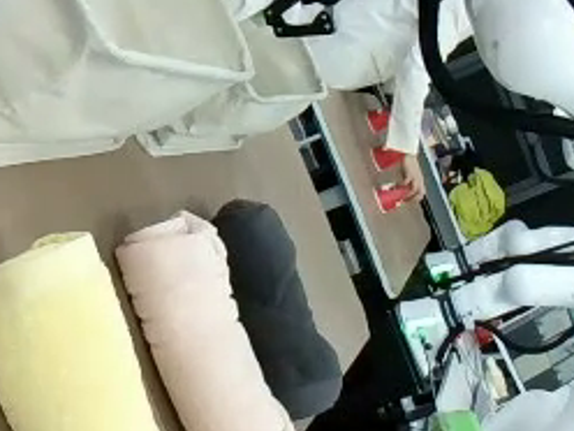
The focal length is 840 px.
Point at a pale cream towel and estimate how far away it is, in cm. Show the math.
Pixel: (174, 263)
Edge pixels: (163, 376), (249, 342)
Size in pixels = sqrt((249 - 163)**2 + (376 - 342)**2) = 92 px
True size ~ 6.8 cm
Depth = focal length * true size / size in pixels = 840 * 6.8 / 92 = 62.1 cm
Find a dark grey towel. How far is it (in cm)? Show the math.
Pixel: (299, 358)
Edge pixels: (236, 202), (318, 414)
Size in pixels = sqrt((318 - 236)**2 + (414 - 202)**2) = 227 px
True size ~ 21.1 cm
Depth = focal length * true size / size in pixels = 840 * 21.1 / 227 = 78.1 cm
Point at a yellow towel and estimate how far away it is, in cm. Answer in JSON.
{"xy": [56, 351], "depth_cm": 42.7}
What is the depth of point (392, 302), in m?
2.114
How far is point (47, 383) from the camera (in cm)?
42.5
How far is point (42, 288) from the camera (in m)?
0.430
